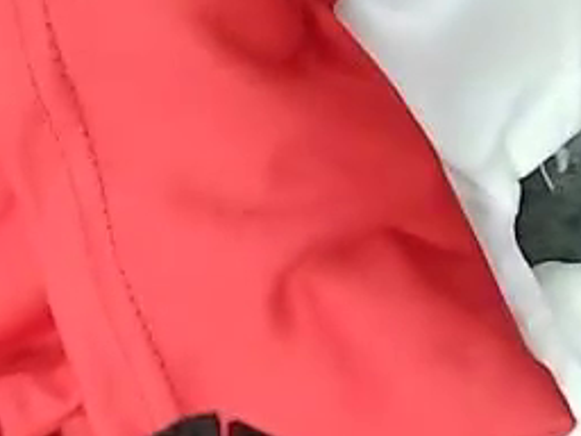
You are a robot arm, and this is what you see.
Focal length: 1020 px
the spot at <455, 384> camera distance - 17.9 cm.
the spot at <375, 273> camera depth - 18.0 cm.
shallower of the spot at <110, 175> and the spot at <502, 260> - The spot at <110, 175>.
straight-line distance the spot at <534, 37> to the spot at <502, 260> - 4.5 cm.
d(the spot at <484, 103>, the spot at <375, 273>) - 4.6 cm.
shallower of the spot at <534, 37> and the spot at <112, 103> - The spot at <112, 103>.
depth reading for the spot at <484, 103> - 20.4 cm.
